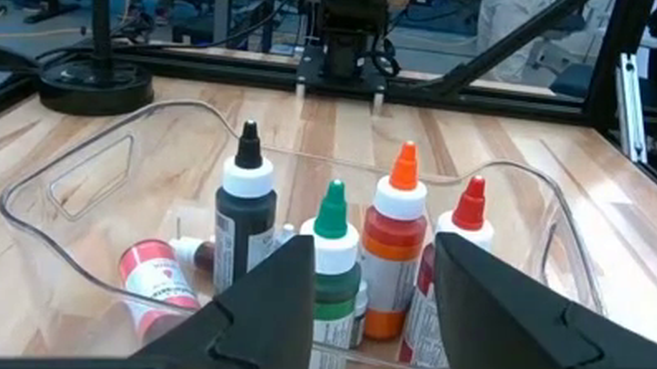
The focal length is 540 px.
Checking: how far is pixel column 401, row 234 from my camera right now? 0.301m
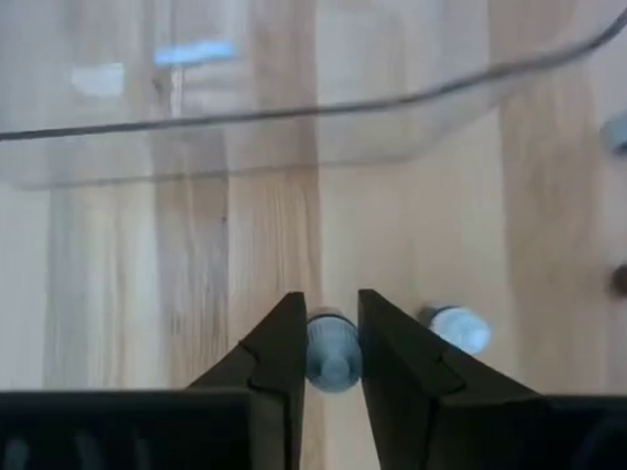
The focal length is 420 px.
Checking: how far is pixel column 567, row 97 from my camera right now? 0.222m
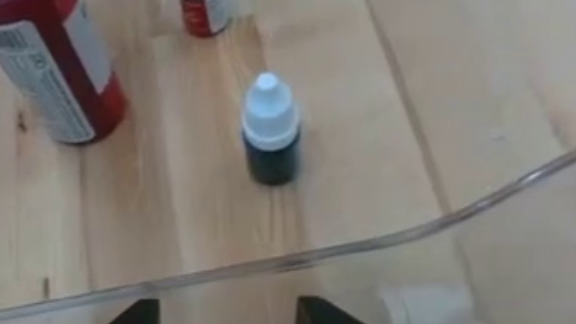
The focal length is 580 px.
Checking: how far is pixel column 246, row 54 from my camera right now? 0.240m
